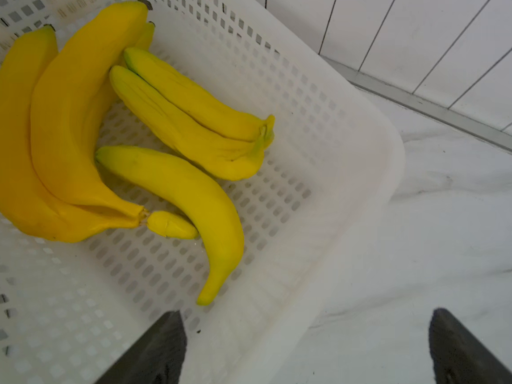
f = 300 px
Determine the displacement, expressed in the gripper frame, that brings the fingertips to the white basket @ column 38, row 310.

Left 6.2 inches, down 3.0 inches, forward 2.4 inches

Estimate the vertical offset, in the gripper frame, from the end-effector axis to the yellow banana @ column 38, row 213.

Down 1.8 inches

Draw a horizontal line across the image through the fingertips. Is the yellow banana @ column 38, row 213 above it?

Yes

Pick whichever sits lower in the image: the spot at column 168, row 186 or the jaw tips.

The jaw tips

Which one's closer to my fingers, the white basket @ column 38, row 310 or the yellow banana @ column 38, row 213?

The white basket

